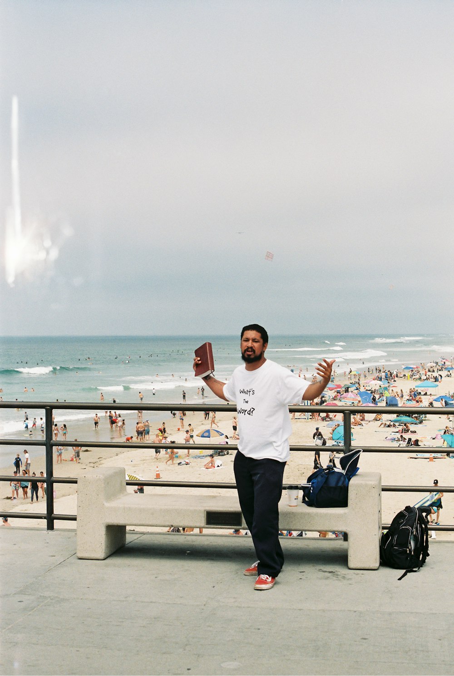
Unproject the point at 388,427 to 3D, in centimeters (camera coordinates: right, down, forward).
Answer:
(735, 407, 3109)

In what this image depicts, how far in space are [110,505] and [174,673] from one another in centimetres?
207

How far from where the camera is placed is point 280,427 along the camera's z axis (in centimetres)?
468

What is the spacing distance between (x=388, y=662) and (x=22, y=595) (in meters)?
2.39

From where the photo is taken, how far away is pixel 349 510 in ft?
16.3

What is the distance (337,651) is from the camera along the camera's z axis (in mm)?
3564

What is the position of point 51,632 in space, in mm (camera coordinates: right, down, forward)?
(-993, 1663, 3852)

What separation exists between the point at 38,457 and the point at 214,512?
82.2 ft

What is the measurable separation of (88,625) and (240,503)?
4.69 ft

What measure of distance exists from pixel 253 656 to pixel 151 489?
17848 millimetres

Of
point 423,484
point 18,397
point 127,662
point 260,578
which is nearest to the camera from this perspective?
point 127,662

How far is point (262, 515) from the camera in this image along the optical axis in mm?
4672

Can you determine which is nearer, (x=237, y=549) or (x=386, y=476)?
(x=237, y=549)

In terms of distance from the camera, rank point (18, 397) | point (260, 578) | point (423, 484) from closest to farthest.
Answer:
point (260, 578), point (423, 484), point (18, 397)

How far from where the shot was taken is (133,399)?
56281 millimetres

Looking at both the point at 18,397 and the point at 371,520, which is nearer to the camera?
the point at 371,520

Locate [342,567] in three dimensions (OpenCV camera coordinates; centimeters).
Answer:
(86, 171, 507)

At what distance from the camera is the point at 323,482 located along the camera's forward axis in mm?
5105

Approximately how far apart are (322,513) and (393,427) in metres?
27.0

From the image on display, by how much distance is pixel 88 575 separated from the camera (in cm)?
490

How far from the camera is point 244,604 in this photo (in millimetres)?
4289

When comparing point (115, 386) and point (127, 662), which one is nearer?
point (127, 662)

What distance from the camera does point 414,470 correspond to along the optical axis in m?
21.1
